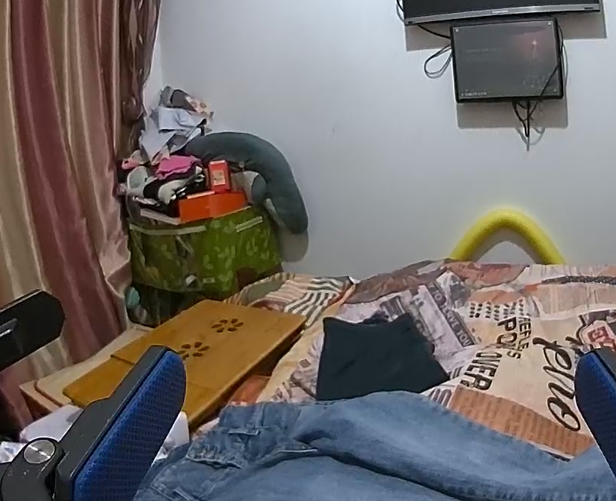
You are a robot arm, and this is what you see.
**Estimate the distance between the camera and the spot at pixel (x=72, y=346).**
5.6 feet

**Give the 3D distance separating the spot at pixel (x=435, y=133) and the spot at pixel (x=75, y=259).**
5.1 feet

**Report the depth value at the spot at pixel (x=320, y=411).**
2.1 feet

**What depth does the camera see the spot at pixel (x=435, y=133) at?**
5.7 feet

